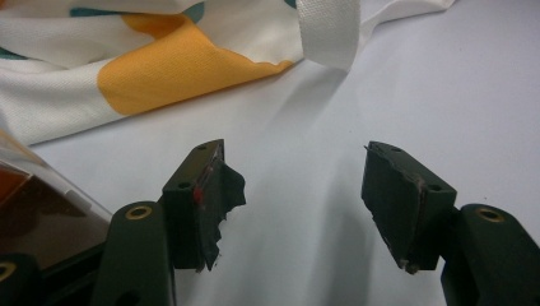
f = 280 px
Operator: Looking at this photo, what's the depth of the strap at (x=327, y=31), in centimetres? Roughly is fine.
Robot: 12 cm
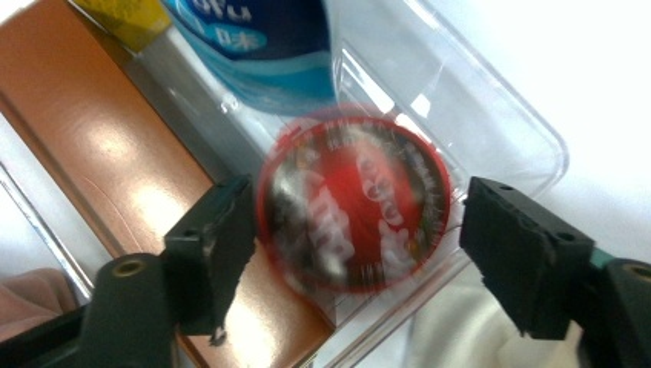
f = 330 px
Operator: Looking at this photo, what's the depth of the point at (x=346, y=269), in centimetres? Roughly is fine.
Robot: 10 cm
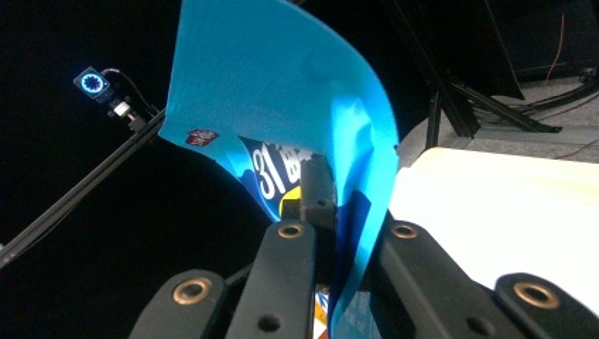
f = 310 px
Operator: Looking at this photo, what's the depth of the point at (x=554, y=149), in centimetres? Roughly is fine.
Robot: 114 cm
